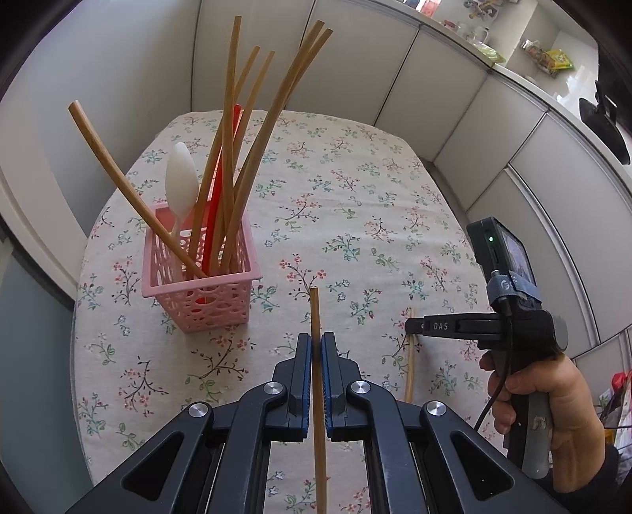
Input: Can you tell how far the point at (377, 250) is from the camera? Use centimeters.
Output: Its depth is about 32.4 centimeters.
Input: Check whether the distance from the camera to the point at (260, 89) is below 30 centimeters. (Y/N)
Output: N.
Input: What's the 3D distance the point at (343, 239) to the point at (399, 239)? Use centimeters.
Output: Approximately 9.4 centimeters.
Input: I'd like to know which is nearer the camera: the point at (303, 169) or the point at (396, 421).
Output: The point at (396, 421) is closer to the camera.
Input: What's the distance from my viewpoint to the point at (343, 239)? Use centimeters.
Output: Maybe 31.8 centimeters.
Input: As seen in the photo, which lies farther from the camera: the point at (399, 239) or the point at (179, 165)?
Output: The point at (399, 239), by depth.
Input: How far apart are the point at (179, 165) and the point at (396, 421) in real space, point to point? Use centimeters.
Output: 17.1 centimeters
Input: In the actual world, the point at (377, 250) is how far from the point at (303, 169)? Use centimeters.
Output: Around 18.7 centimeters.
